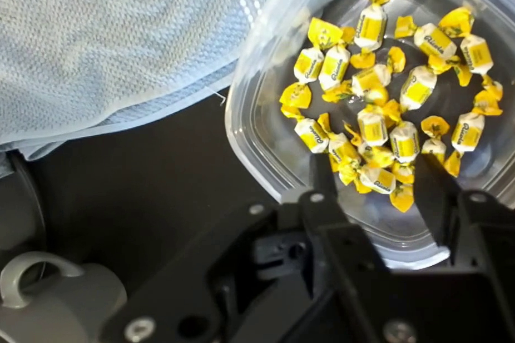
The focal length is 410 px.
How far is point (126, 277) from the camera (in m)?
0.385
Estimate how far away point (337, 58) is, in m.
0.262
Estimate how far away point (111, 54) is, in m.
0.307
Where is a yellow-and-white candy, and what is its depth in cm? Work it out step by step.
Location: (419, 85)
Edge pixels: (406, 110), (428, 68)
Apparent span = √((428 − 406)² + (110 − 68)²) = 47 px
True span ≈ 2.9 cm
Distance from the camera = focal length × true span ÷ apparent span = 410 × 2.9 ÷ 47 = 25.3 cm
